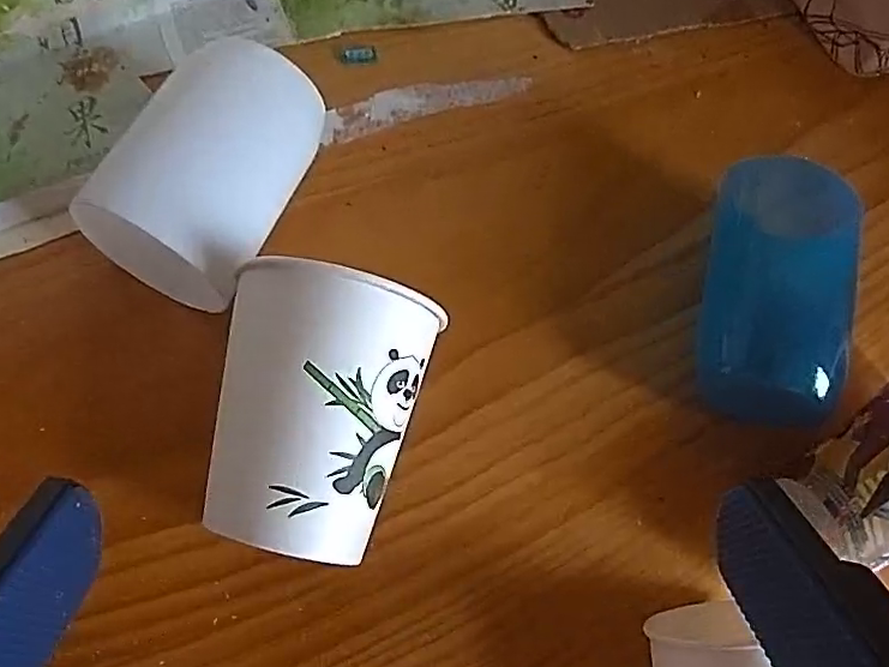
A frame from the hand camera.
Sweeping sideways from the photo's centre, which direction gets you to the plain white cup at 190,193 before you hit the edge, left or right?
left
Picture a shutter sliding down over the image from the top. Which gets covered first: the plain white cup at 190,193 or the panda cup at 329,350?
the plain white cup
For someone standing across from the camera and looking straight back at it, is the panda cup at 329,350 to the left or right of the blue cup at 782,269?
right
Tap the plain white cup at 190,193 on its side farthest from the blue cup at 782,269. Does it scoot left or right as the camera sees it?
right
